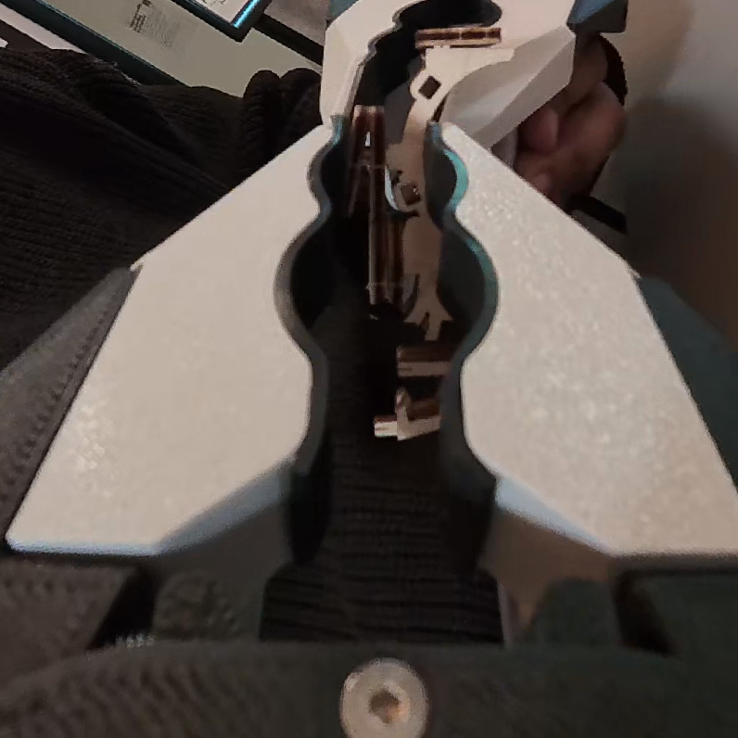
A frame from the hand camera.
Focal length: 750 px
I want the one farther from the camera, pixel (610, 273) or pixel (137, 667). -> pixel (610, 273)
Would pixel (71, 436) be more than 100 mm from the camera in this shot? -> no
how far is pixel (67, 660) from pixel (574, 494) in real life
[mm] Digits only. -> 43
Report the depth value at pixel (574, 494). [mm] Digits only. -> 72
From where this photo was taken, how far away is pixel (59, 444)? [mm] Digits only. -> 77
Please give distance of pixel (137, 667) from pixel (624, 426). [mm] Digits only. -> 48
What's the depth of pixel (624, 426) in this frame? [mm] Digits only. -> 77
